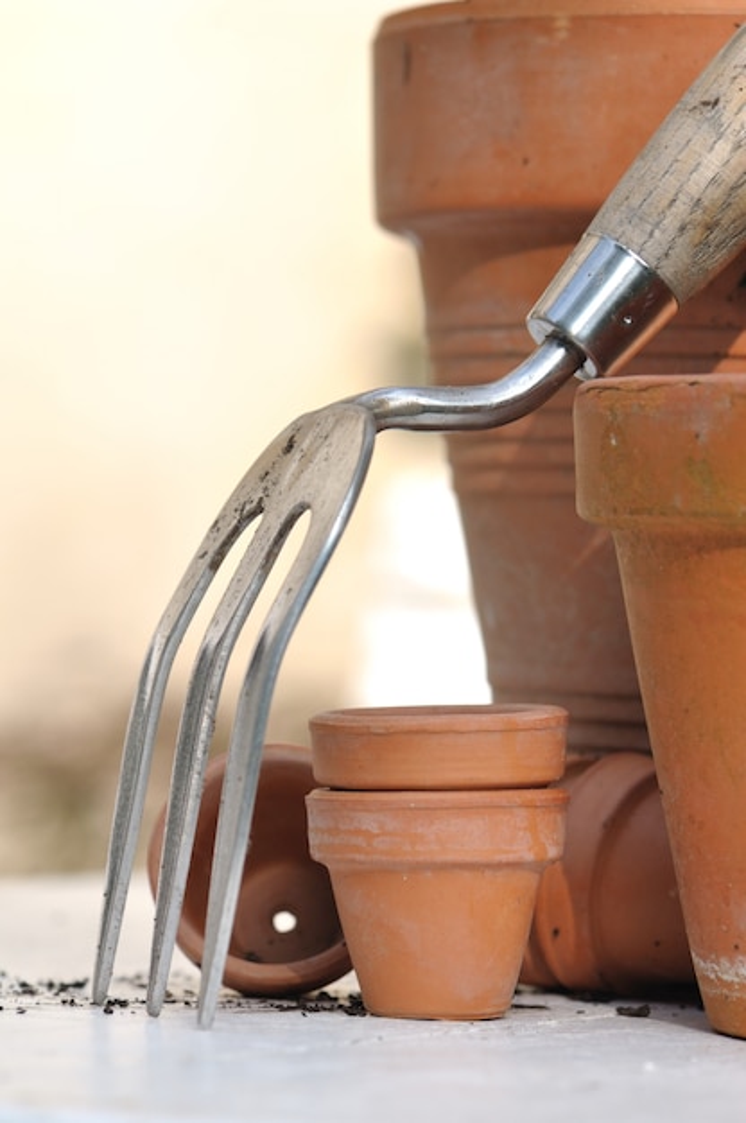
> If I'm looking through this camera, how far away is the terracotta pot rim at column 442, row 718? A rough figure will do. Say it as you would aloud.
seven hundred eleven millimetres
> Give the depth of the metal ferrule at column 603, row 305 relative to the camera. A rough figure will do. Say it as you would aloud.
seven hundred forty-six millimetres
> Distance between the pot on its side at column 268, row 887 and the metal ferrule at column 603, row 305 please
A rough figure will do. Say it as you would aloud.
one hundred fifty-three millimetres
> Which of the spot at pixel column 472, row 365 and the spot at pixel column 696, row 499 is at the greater distance from the camera?
the spot at pixel column 472, row 365
> Find the distance between the terracotta pot rim at column 442, row 718 and the spot at pixel column 696, row 499. A rough figure will do. Say it as you would aloud.
seventy-three millimetres
> How much distance separates the camera from the pot on its side at column 268, row 887? A rough figure will do. Say it as you would aloud.
seven hundred seventy-four millimetres
> The metal tine at column 264, row 686 is how far from the camera? A rough figure will do. Say it as you would aloud.
six hundred eighty-one millimetres
